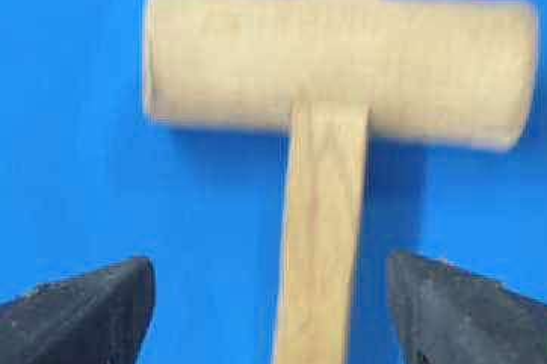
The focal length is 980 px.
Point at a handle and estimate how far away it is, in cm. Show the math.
Location: (316, 348)
Edge pixels: (277, 320), (348, 327)
Size in the image = √((348 - 277)² + (327 - 320)²) = 71 px
Physical size ≈ 1.9 cm
Distance from the camera = focal length · physical size / size in the image = 980 · 1.9 / 71 = 26.2 cm
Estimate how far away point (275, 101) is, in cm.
28.1
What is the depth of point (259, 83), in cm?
27.8
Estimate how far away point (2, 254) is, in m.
0.298
